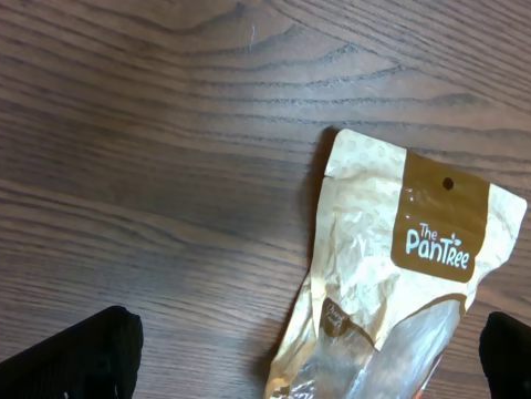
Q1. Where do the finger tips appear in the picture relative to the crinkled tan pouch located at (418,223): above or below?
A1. Below.

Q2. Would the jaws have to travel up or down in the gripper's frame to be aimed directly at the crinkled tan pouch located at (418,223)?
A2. Down.

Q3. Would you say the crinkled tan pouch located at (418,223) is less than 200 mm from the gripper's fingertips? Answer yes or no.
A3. Yes.

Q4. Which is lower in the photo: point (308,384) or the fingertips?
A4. Point (308,384).

